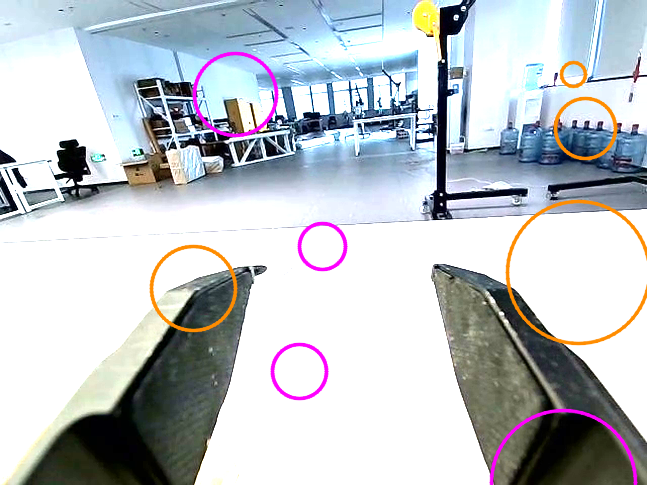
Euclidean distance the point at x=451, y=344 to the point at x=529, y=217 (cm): 36.9
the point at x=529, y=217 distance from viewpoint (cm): 38.3
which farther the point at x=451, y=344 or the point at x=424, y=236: point at x=424, y=236
